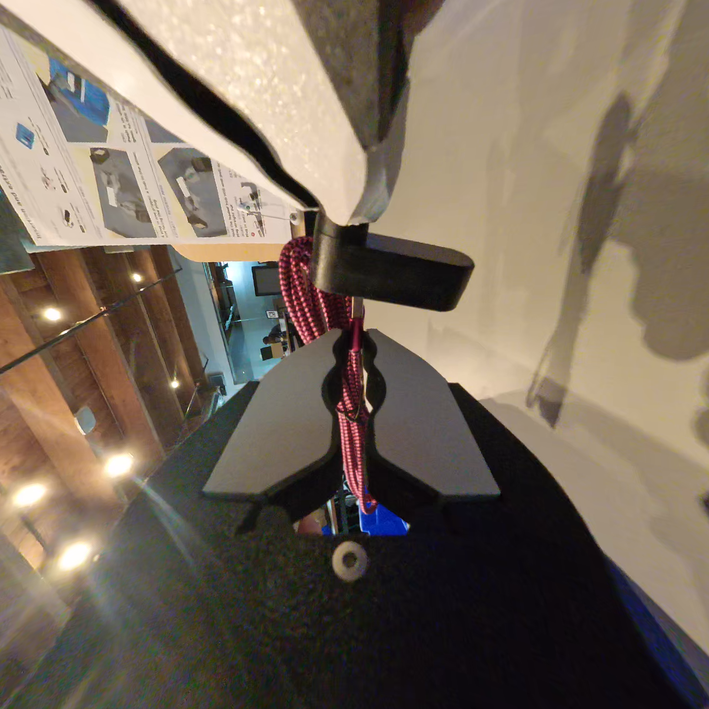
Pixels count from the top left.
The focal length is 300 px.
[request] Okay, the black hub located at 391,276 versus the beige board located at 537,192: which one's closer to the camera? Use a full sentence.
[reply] Of the black hub located at 391,276 and the beige board located at 537,192, the one in front from the camera's view is the black hub.
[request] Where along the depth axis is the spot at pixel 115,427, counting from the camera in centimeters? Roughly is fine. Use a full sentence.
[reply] The z-distance from the camera to the spot at pixel 115,427 is 426 cm.
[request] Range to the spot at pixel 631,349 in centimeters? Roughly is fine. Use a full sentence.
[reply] Looking through the camera, the spot at pixel 631,349 is about 15 cm away.
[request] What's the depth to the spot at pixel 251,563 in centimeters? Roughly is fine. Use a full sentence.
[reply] The estimated depth of the spot at pixel 251,563 from the camera is 5 cm.
